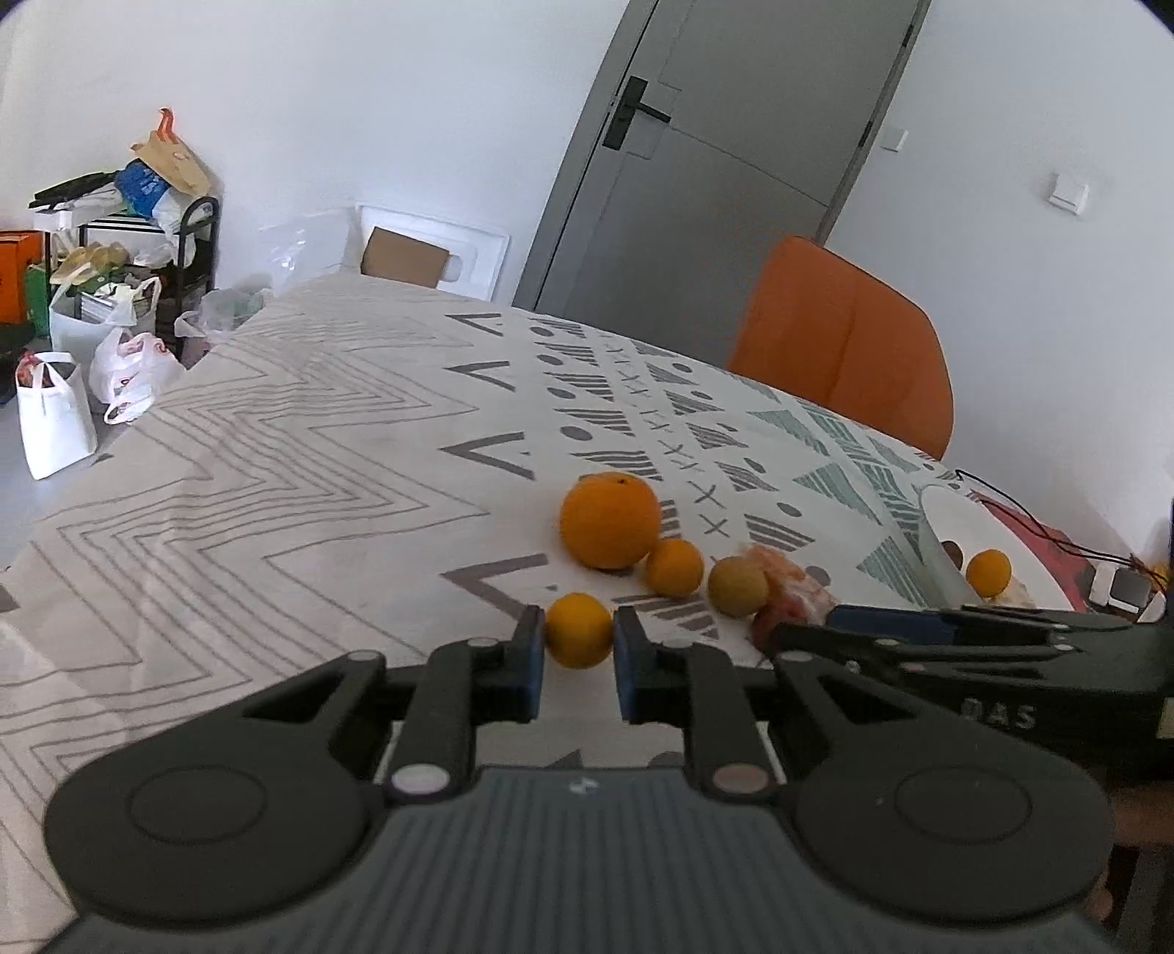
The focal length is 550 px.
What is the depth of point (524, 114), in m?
1.265
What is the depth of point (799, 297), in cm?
69.9
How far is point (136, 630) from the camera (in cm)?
12.3
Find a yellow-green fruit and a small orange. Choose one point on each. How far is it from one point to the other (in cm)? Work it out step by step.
Yellow-green fruit: pixel (739, 591), depth ≈ 22.3 cm
Small orange: pixel (609, 518), depth ≈ 21.5 cm
Gap in the image plane ≈ 6.4 cm
Depth gap = 22.3 - 21.5 = 0.8 cm
Distance = √(gap in the image plane² + depth gap²) = √(6.4² + 0.8²) = 6.4 cm
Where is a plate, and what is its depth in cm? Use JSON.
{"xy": [952, 514], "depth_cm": 37.7}
